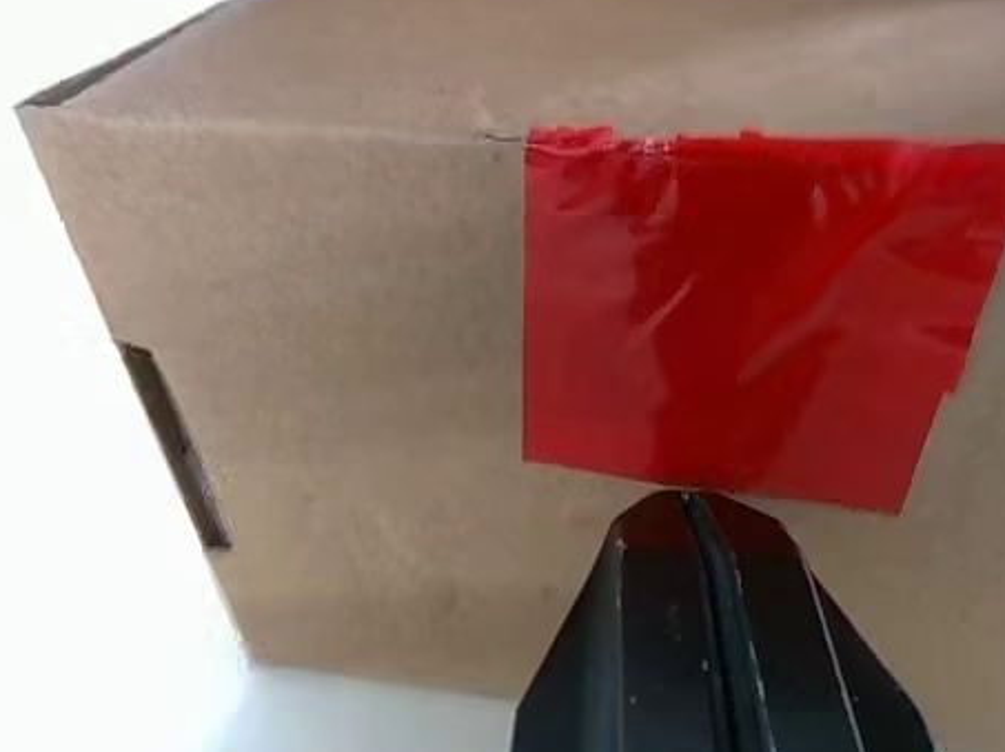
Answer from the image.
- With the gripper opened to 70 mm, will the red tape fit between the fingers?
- Yep
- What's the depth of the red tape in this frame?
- About 75 mm
